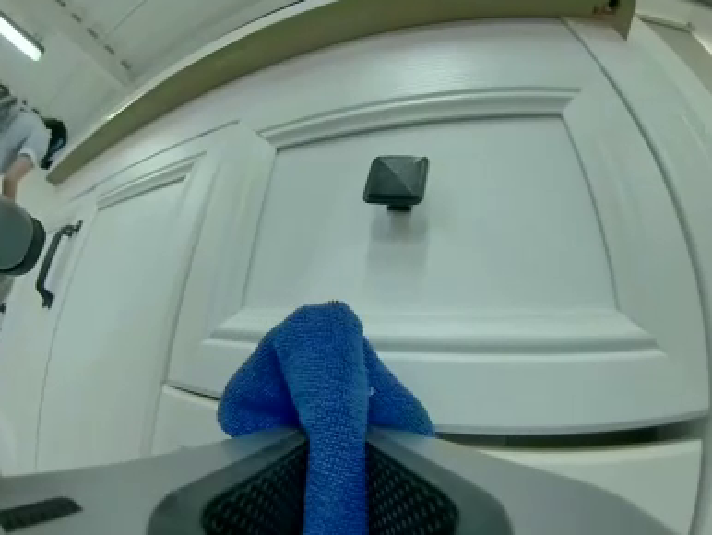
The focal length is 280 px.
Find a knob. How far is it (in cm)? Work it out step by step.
Position in the image: (397, 181)
Opposite edges: (367, 177), (426, 187)
Apparent span = √((426 - 367)² + (187 - 177)²) = 60 px
True span ≈ 3.0 cm
Distance = focal length × true span / apparent span = 280 × 3.0 / 60 = 14.0 cm
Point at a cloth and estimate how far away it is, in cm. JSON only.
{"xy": [312, 377], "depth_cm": 9.6}
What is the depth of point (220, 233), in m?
0.179
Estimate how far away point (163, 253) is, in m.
0.201
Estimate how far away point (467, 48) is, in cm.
16.8
